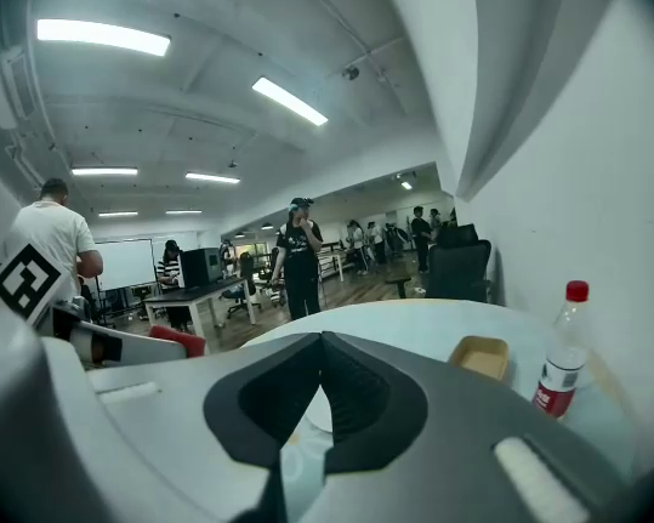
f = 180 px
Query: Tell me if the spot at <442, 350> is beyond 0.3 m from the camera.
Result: yes
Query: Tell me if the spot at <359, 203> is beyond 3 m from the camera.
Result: yes
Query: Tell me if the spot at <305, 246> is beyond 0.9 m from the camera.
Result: yes
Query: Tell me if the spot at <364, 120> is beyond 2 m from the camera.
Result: yes
